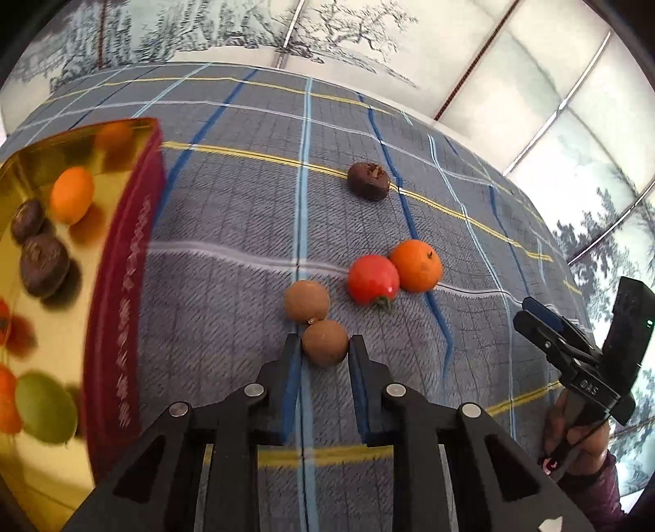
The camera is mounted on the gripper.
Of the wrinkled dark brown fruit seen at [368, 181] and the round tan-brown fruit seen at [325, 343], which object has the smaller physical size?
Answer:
The round tan-brown fruit
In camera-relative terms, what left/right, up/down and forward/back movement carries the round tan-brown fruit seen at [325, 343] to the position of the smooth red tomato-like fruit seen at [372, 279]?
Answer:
Right 2.7 centimetres, then up 2.8 centimetres, then forward 3.2 centimetres
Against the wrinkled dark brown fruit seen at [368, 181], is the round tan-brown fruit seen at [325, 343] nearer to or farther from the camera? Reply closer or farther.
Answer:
Closer
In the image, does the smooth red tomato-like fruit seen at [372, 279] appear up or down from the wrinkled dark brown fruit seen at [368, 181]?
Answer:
Down
